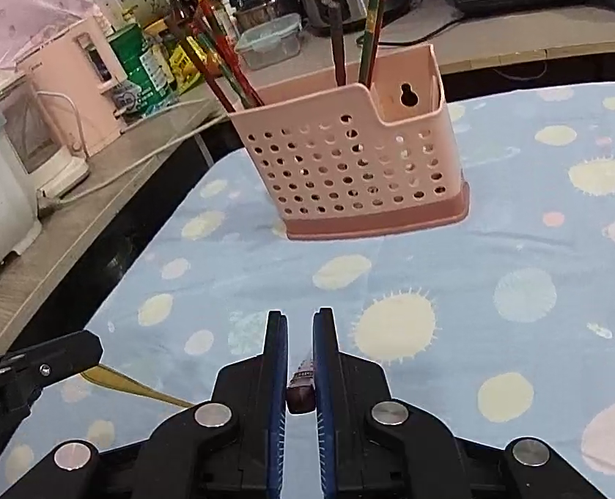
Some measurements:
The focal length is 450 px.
viewer distance to the spot at 501,433: 233 mm
camera-to-spot at 539,368 distance: 253 mm
depth reading for the spot at 595,299: 267 mm
the spot at 309,475 depth from viewpoint: 262 mm
3D distance between the spot at 595,299 and the spot at 501,433: 116 mm
camera-to-spot at 140,206 distance: 751 mm
range the spot at 309,475 to the spot at 97,259: 576 mm
